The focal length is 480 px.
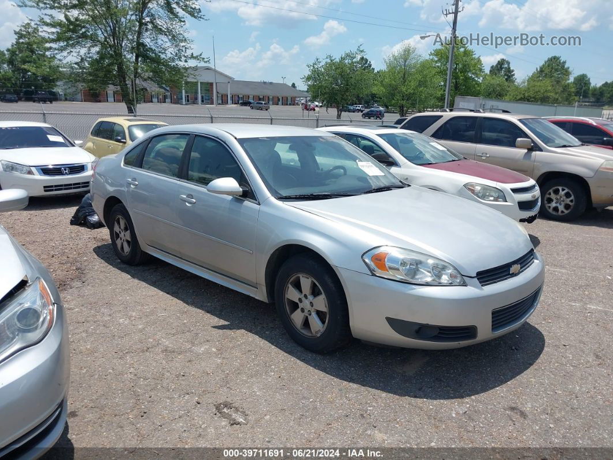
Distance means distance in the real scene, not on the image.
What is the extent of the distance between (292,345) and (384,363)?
0.71 metres

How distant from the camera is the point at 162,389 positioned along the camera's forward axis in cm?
308

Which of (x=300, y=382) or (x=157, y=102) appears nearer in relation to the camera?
(x=300, y=382)

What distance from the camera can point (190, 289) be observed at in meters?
4.78

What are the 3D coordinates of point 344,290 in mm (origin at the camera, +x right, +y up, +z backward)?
(253, -401, -3178)

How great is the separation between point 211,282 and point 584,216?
736 centimetres

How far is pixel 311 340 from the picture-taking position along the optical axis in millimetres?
3439

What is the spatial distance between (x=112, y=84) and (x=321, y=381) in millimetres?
24847

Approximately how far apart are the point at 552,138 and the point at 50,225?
28.8 ft

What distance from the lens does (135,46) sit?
23.7 meters

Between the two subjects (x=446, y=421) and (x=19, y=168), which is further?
(x=19, y=168)

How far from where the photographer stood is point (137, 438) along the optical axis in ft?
8.62

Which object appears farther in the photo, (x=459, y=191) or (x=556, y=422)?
(x=459, y=191)

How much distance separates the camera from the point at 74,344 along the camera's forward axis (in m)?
3.63

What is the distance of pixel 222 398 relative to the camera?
9.80 ft

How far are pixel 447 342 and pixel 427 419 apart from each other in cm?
50

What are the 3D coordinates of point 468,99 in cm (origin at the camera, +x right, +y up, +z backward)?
(1016, 819, -2986)

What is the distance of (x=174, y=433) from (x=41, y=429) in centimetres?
81

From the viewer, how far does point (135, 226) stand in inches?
198

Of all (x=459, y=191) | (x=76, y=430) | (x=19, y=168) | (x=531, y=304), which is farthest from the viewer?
(x=19, y=168)

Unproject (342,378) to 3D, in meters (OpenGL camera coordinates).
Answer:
(0.24, -1.00, -3.21)

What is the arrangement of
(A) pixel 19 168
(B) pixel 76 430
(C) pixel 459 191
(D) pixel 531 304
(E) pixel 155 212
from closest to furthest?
1. (B) pixel 76 430
2. (D) pixel 531 304
3. (E) pixel 155 212
4. (C) pixel 459 191
5. (A) pixel 19 168

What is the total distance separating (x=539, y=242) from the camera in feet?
22.7
